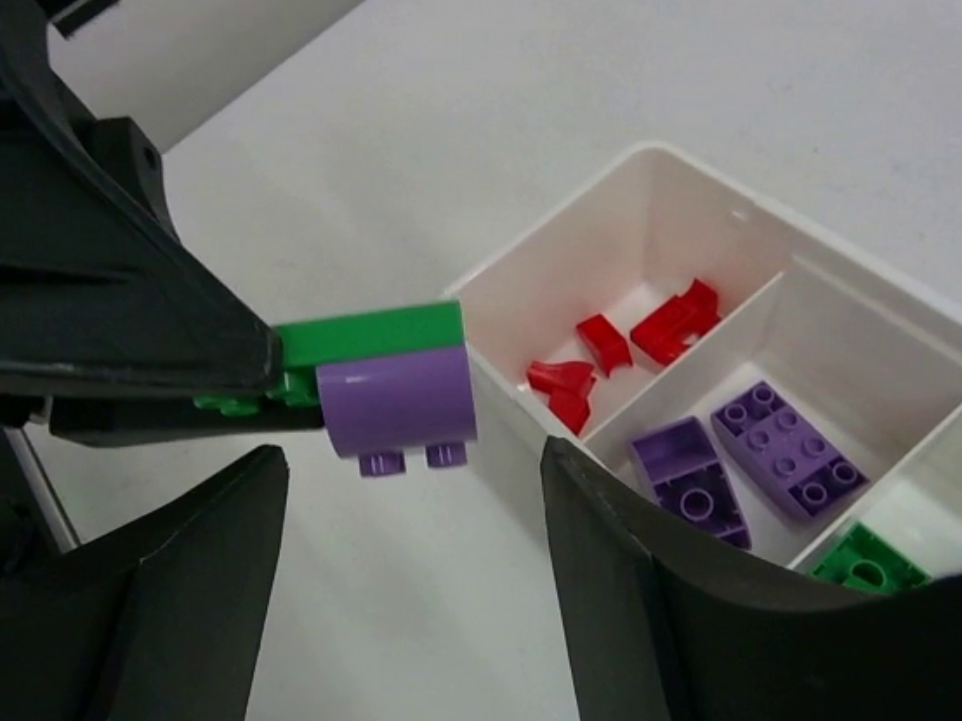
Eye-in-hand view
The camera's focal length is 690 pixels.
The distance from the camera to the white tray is 28.5 cm.
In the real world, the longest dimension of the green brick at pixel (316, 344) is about 3.8 cm.
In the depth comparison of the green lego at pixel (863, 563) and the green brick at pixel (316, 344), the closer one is the green brick.
